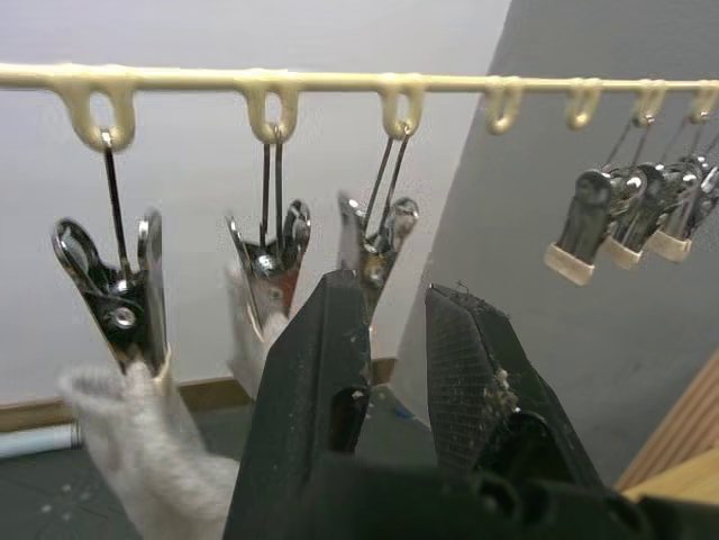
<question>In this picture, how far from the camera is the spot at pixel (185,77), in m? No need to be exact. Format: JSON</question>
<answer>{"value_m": 0.13}</answer>
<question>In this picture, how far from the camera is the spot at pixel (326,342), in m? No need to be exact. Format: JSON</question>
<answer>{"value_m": 0.07}</answer>
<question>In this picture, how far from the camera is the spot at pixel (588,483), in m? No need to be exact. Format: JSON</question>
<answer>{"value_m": 0.06}</answer>
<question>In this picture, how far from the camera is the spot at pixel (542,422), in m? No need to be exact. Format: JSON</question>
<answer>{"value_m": 0.07}</answer>
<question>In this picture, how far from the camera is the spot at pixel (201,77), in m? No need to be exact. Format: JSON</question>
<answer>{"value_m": 0.13}</answer>
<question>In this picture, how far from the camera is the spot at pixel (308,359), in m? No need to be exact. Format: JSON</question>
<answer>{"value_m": 0.07}</answer>
